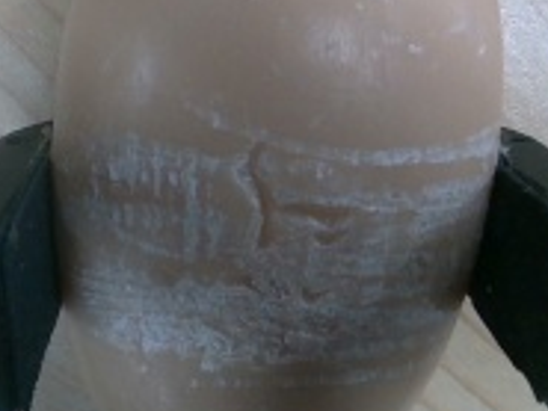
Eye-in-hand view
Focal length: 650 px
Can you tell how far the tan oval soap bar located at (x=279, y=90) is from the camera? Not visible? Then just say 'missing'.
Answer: 0.065 m
